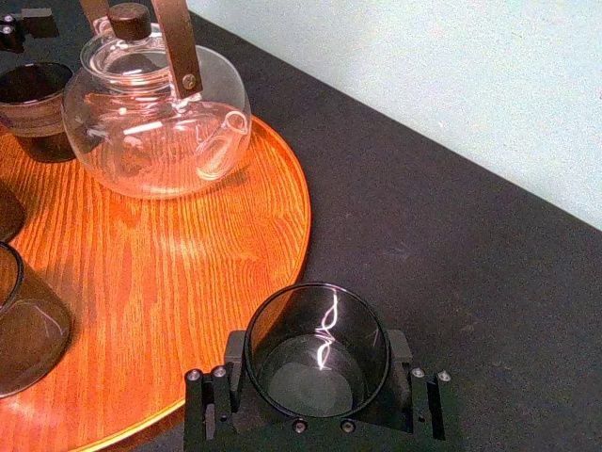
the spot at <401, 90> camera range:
14.4 in
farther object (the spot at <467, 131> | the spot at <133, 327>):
the spot at <467, 131>
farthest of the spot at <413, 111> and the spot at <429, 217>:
the spot at <413, 111>
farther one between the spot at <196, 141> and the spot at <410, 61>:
the spot at <410, 61>
